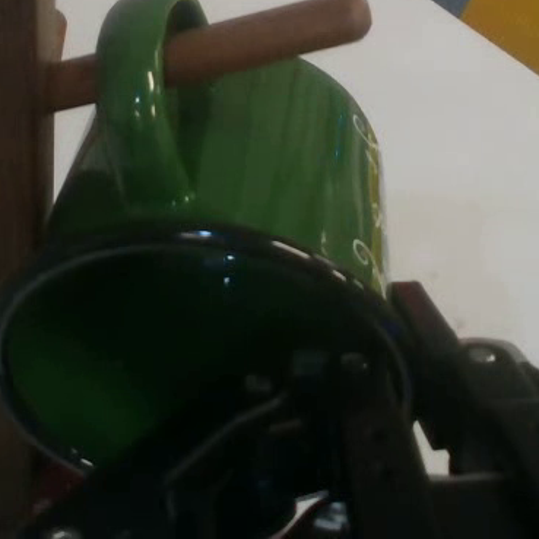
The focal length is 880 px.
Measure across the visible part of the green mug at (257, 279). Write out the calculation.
Actual size ≈ 6.5 cm
Edge pixels: (58, 197), (375, 329)
Apparent size = √((375 − 58)² + (329 − 197)²) = 343 px
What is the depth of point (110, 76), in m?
0.15
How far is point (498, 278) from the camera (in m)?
0.51
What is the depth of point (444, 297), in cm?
49.7
